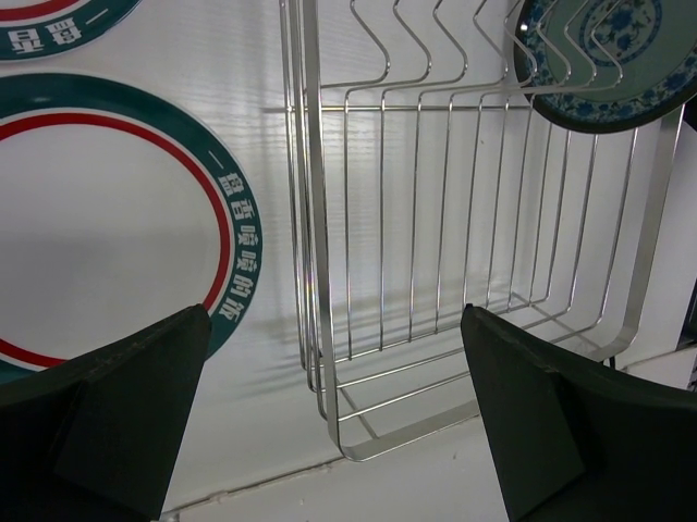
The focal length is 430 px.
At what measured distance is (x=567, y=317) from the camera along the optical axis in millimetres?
514

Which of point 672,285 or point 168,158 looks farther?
point 672,285

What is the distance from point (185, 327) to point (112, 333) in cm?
18.3

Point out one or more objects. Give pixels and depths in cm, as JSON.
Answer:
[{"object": "teal plate", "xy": [599, 56], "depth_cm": 31.5}, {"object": "banded plate", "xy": [110, 218], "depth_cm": 25.8}]

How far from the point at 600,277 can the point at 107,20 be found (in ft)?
1.809

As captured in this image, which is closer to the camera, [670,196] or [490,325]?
[490,325]

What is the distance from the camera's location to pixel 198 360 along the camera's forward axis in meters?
0.139

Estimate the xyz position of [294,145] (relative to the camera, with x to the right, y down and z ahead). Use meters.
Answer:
(-0.041, -0.082, 0.302)

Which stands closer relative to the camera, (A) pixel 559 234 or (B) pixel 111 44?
(B) pixel 111 44

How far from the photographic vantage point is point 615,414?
0.206 feet

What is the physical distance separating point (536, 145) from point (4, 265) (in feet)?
1.410

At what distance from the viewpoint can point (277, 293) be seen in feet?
1.063

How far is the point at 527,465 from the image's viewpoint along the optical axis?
0.309 ft

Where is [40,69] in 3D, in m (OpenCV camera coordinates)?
(-0.165, -0.102, 0.224)

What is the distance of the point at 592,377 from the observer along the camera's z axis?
81 millimetres

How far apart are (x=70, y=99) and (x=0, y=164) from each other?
0.051m

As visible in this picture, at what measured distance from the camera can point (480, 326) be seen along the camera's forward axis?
0.413ft

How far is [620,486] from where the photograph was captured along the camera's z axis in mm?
65
